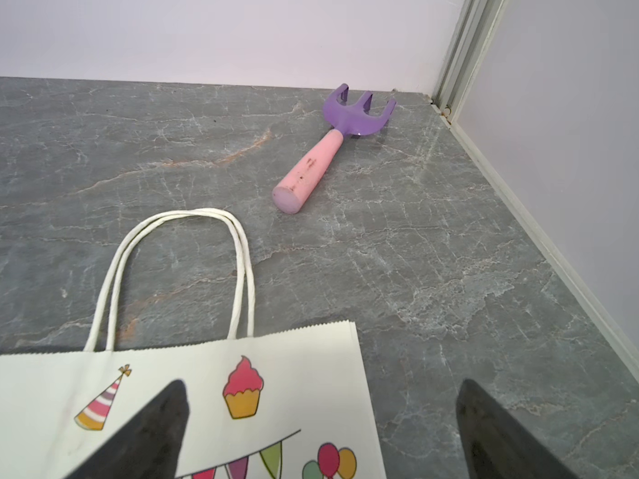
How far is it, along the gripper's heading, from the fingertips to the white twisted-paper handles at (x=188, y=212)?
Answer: 15.7 centimeters.
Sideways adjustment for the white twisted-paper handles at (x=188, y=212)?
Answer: 10.5 centimeters to the left.
